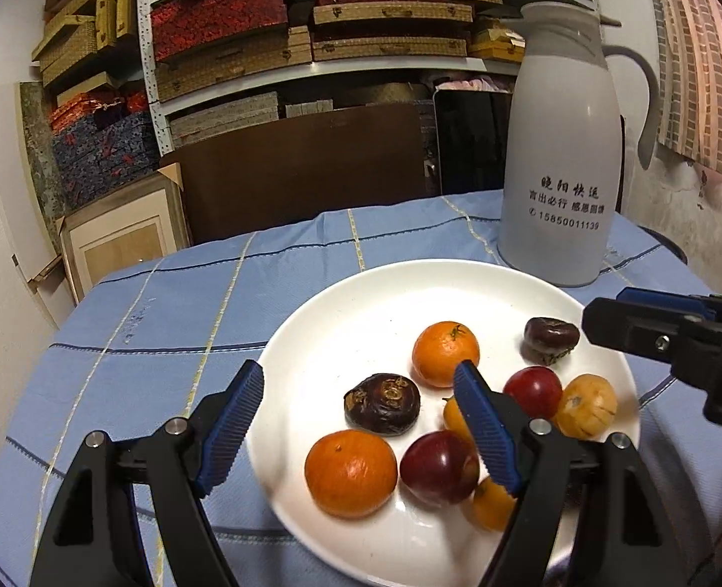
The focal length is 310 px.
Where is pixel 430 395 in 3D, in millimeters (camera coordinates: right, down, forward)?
(47, 70, 199)

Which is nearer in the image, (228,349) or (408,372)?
(408,372)

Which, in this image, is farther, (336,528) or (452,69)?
(452,69)

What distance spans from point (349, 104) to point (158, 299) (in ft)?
2.981

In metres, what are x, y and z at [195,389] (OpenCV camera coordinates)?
(-0.140, 0.082, 0.224)

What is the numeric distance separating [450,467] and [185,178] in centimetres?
107.8

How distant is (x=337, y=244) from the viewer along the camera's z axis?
1.307 ft

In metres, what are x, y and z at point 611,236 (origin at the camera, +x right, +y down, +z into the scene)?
(0.373, -0.082, 0.339)

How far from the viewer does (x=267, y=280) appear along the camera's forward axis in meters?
0.347

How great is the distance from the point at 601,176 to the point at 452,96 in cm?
81.6

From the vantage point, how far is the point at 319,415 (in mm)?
190

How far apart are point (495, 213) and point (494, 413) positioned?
413mm

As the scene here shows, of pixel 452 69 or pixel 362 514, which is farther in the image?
pixel 452 69

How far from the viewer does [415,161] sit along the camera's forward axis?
982mm

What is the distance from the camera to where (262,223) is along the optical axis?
0.989 meters

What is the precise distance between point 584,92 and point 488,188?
89.0 centimetres

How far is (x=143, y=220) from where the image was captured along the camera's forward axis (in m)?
0.849

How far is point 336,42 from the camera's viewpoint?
2.402 feet

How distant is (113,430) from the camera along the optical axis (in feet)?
0.601

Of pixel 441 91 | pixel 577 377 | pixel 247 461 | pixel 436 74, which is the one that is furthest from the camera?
pixel 436 74

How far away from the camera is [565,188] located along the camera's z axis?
22.9 cm

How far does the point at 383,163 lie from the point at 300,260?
0.728 m

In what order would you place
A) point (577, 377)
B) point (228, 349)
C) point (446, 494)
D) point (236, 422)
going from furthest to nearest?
point (228, 349), point (577, 377), point (446, 494), point (236, 422)
